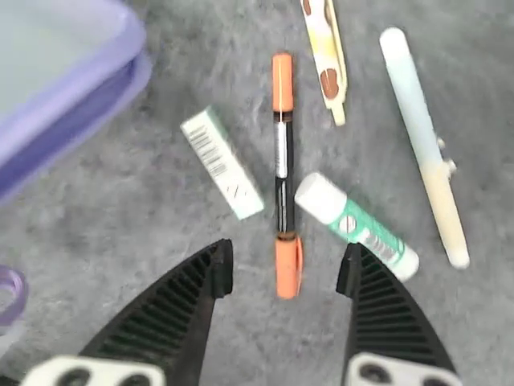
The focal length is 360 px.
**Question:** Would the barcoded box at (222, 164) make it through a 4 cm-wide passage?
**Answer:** Yes

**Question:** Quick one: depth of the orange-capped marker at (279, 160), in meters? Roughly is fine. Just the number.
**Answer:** 0.21

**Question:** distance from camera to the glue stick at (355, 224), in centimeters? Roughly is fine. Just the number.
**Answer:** 21

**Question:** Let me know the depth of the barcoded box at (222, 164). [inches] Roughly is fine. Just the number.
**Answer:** 8

